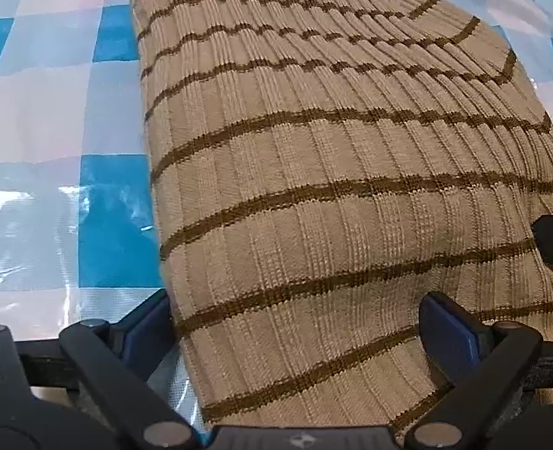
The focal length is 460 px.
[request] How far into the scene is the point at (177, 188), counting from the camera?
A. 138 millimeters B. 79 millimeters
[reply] A.
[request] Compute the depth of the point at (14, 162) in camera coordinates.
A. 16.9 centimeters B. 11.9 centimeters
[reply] A.
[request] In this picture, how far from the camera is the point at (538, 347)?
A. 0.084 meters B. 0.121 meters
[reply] A.
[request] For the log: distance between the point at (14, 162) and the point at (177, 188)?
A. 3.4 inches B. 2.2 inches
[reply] A.
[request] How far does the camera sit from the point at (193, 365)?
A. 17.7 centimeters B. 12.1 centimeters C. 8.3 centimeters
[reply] B.
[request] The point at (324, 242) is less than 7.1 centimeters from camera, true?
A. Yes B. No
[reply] B.
